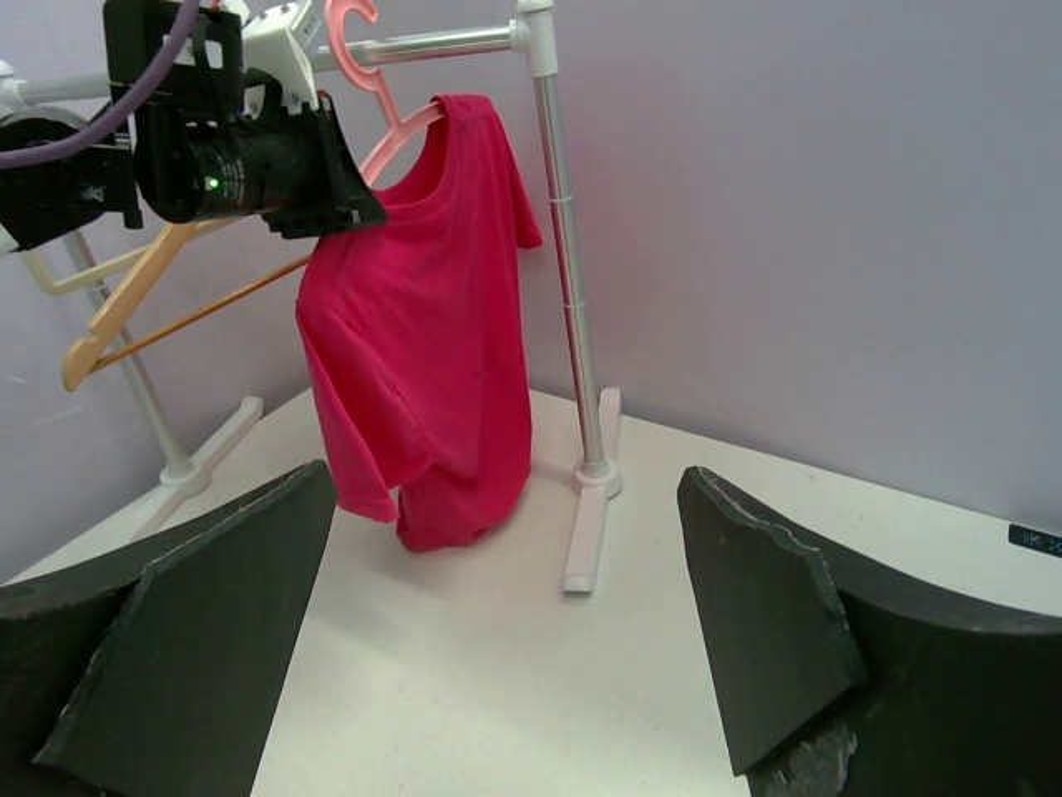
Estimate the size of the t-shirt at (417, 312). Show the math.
Actual size ≈ 43.9 cm
Endpoints: (405, 544), (427, 133)
Apparent size = √((427 − 405)² + (544 − 133)²) = 412 px
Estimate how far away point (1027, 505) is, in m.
0.701
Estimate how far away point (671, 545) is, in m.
0.728
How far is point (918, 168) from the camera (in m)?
0.605
